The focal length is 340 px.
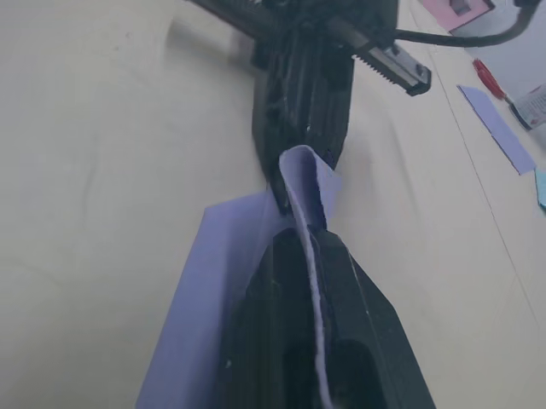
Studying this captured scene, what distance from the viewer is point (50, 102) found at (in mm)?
96

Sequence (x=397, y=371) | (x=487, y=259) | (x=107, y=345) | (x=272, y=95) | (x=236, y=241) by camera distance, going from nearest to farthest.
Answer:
(x=397, y=371), (x=107, y=345), (x=236, y=241), (x=272, y=95), (x=487, y=259)

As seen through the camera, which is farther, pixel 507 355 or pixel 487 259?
pixel 487 259

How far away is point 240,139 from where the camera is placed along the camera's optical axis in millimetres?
135

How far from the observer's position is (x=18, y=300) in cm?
7.2

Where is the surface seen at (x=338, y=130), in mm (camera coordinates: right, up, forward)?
(29, 31, 147)

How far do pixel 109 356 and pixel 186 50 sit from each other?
4.63 inches

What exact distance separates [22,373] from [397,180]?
18.9 cm

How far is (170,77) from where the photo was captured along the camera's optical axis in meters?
0.129

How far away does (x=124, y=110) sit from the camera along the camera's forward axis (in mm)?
110

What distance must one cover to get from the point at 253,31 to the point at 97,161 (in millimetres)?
90

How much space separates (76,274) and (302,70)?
109 mm

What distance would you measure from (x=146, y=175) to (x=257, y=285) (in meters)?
0.054

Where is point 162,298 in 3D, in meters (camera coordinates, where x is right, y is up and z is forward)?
(-0.030, -0.026, 0.091)

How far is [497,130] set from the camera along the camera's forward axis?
1.353 ft

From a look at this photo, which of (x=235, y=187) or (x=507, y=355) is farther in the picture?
(x=507, y=355)

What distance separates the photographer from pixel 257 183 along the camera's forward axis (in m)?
0.130

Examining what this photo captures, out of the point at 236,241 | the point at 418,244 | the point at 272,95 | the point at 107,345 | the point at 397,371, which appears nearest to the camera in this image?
the point at 397,371

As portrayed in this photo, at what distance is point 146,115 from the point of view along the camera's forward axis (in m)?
0.114

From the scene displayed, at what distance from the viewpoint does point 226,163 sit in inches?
4.96

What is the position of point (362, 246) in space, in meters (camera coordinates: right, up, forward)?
(0.040, -0.020, 0.150)

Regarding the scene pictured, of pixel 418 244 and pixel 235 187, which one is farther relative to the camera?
pixel 418 244

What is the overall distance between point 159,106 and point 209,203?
1.59 inches
